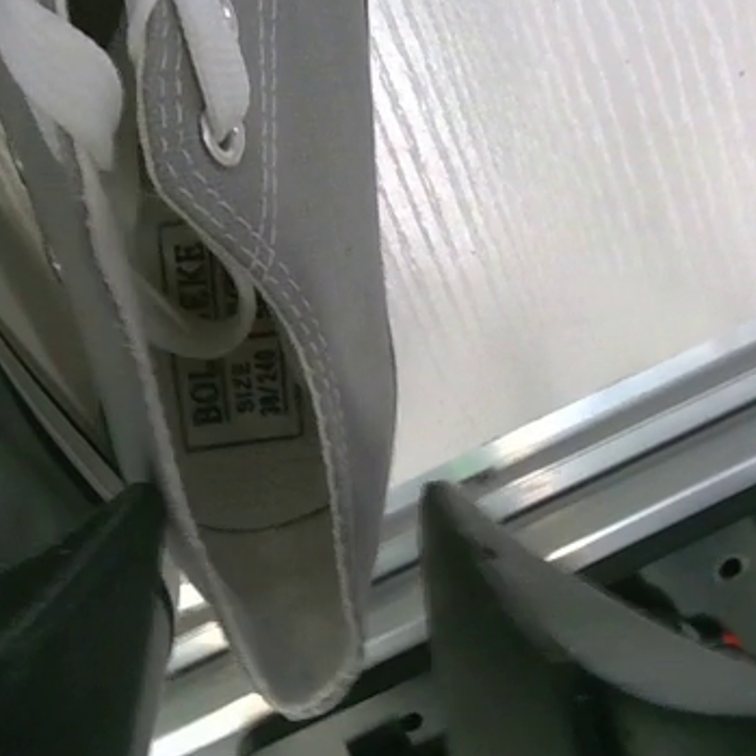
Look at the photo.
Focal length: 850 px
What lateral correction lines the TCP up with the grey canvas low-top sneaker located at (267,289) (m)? 0.003 m left.
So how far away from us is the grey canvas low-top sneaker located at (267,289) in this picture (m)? 0.130 m.
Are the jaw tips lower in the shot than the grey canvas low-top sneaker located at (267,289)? Yes.
